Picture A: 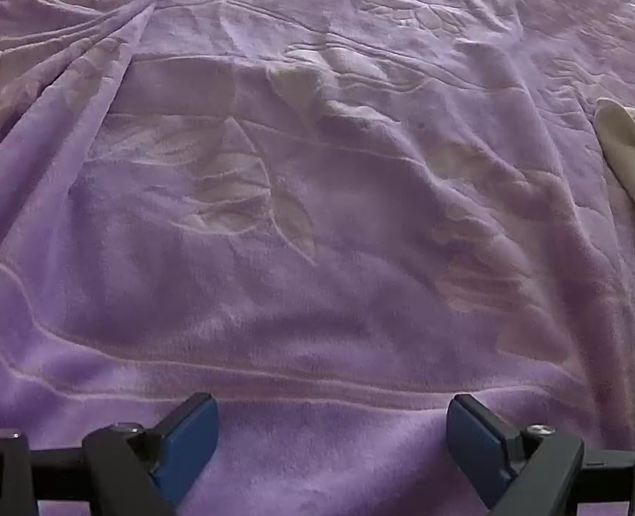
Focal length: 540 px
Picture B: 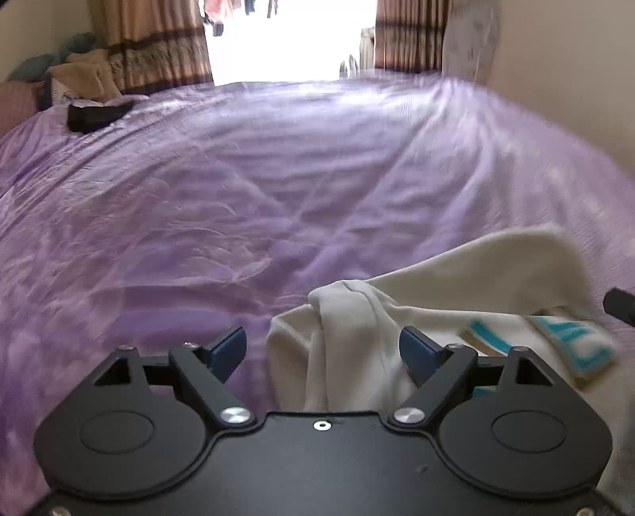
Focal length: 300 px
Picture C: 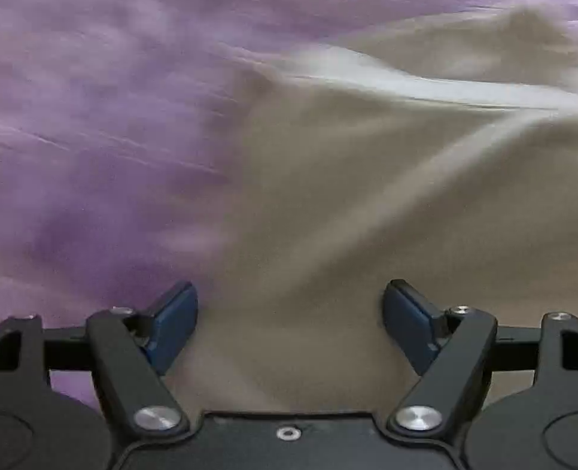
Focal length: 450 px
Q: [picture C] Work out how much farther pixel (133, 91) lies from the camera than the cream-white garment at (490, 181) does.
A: Something like 7.8 cm.
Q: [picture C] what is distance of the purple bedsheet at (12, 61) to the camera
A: It's roughly 24.1 cm from the lens.
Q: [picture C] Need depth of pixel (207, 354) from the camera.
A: About 14.7 cm.
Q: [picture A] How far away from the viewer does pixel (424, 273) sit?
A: It's about 20.8 cm away.
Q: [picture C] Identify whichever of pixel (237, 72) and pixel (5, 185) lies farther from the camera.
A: Pixel (237, 72) is further away.
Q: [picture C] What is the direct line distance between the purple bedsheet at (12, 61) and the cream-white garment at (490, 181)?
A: Looks like 28.8 cm.
